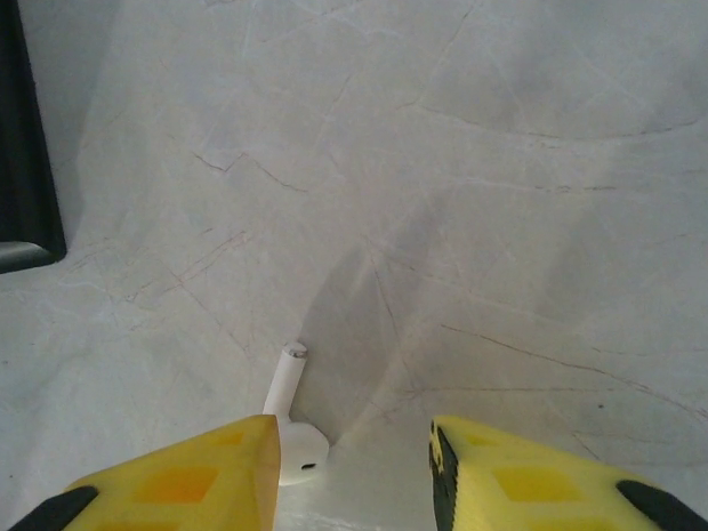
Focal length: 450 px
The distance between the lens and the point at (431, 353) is 10cm.
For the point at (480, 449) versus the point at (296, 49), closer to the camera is the point at (480, 449).
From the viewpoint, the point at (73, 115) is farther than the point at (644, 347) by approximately 3cm.
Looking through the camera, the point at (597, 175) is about 9cm away.
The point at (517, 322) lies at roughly 9cm from the camera.
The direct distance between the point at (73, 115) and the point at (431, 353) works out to 12cm.
